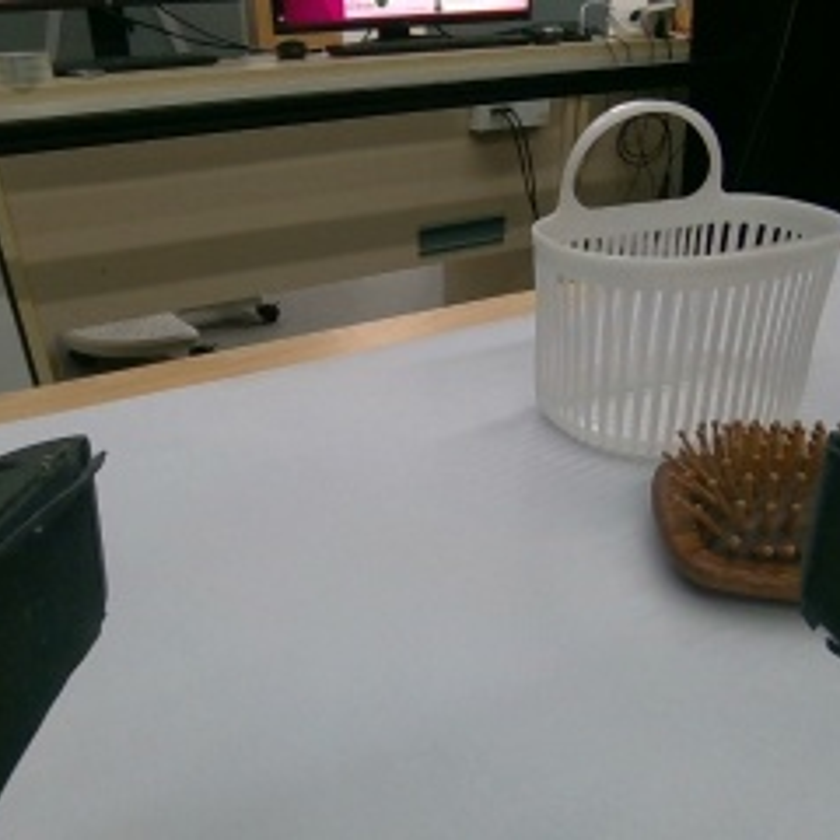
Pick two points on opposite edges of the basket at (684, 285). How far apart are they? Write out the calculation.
Physical span: about 12.2 cm
Edge pixels: (538, 249), (818, 325)
Span in pixels = sqrt((818 - 538)^2 + (325 - 249)^2) = 290 px
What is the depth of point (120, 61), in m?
1.478
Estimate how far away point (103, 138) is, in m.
1.005
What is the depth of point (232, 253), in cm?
146.9
